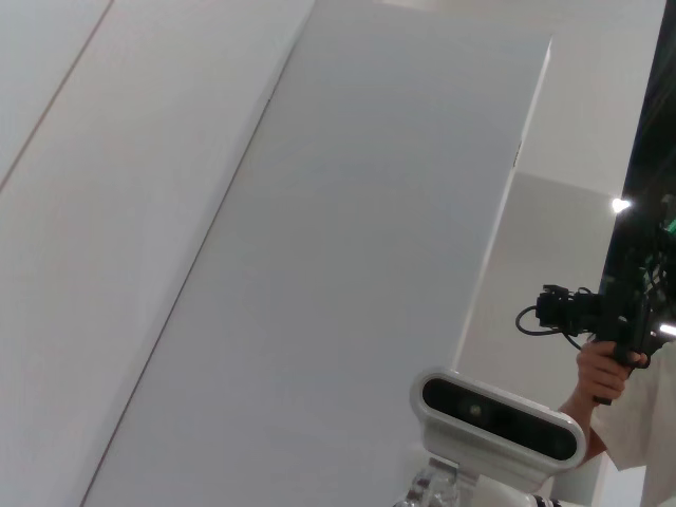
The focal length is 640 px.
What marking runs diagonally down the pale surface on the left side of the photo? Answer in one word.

Line

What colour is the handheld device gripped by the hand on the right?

Black

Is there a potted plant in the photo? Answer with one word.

No

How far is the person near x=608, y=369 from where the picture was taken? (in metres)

0.899 m

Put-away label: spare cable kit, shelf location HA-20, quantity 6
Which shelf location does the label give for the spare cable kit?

HA-20

